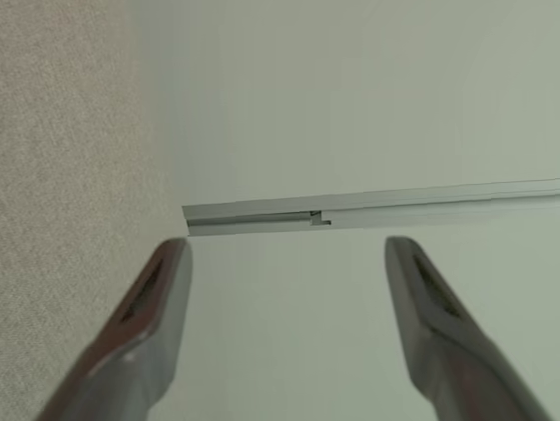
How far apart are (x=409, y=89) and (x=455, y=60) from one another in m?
0.072

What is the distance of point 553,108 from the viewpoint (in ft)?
2.270

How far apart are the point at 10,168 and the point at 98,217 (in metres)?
0.074

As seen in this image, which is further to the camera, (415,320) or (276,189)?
(276,189)

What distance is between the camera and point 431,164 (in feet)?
2.464

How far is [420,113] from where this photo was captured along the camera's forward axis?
711 mm

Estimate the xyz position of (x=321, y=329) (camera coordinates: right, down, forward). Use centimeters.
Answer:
(8.0, 22.9, 93.6)

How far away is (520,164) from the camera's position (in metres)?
0.741

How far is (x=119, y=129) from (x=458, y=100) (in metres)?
0.536

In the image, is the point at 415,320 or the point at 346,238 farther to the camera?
the point at 346,238

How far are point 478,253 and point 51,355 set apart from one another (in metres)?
0.753

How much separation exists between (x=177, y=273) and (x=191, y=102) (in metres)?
0.657

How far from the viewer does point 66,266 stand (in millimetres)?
235

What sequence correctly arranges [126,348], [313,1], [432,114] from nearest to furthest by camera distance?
[126,348]
[313,1]
[432,114]

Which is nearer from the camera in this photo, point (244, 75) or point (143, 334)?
point (143, 334)

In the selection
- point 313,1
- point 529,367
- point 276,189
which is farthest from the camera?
point 529,367

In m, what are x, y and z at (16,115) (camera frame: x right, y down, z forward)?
(-0.111, -0.040, 0.208)

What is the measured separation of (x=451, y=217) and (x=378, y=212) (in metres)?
0.121

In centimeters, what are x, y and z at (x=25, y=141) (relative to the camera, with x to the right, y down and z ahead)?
(-11.0, -3.0, 21.3)

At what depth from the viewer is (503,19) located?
2.095 ft

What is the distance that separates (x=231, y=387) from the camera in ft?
3.344

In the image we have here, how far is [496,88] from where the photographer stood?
0.685m

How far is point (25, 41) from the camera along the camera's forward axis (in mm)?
219
